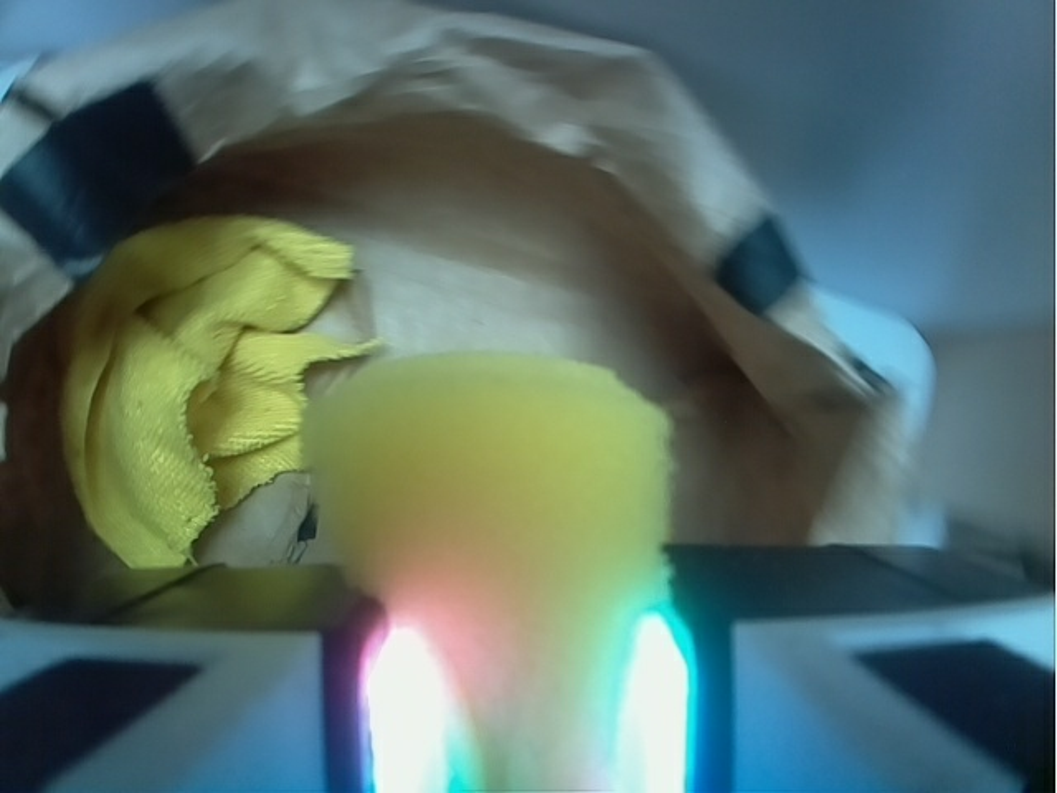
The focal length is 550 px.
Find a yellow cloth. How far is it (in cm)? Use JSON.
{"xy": [182, 389], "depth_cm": 15.1}
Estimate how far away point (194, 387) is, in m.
0.152
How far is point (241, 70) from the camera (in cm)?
10.7
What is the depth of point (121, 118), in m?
0.102
